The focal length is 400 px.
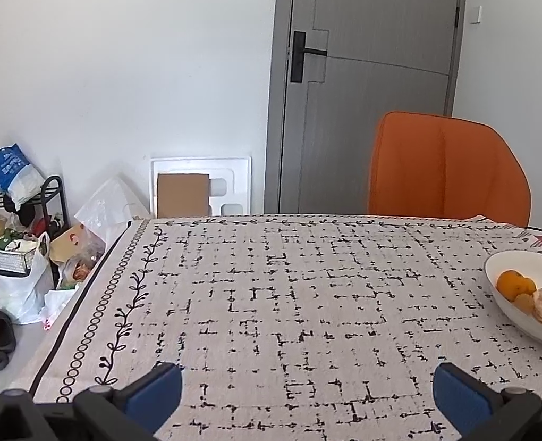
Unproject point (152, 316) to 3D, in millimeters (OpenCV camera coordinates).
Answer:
(-121, 93, 379)

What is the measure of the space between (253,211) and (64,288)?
957 millimetres

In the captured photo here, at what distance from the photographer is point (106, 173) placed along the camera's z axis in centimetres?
179.3

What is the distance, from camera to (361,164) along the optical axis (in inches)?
73.20

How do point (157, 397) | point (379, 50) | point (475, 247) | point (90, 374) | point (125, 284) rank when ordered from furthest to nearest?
1. point (379, 50)
2. point (475, 247)
3. point (125, 284)
4. point (90, 374)
5. point (157, 397)

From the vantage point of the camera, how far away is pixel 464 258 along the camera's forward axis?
0.513m

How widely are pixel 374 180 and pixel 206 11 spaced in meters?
1.234

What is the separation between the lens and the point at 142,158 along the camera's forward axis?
178.6 centimetres

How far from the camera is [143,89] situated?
65.76 inches

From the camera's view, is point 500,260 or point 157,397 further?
point 500,260

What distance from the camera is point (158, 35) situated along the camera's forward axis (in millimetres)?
1587

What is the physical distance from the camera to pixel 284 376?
1.023 ft

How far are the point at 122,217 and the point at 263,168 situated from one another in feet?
2.234

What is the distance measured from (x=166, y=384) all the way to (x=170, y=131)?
175.4cm

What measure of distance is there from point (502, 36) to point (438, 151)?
901 mm

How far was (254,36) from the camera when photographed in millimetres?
1622

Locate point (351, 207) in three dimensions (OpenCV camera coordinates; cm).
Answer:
(39.4, -6.9, 192.6)

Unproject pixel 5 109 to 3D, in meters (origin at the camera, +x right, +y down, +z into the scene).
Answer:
(-1.341, -0.600, 1.608)

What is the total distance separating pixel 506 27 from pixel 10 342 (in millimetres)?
2422

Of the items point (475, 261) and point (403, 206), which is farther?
point (403, 206)

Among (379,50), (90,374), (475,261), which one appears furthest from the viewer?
(379,50)

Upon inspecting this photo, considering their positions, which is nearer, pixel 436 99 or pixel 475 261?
pixel 475 261

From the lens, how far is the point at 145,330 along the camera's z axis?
1.162 ft
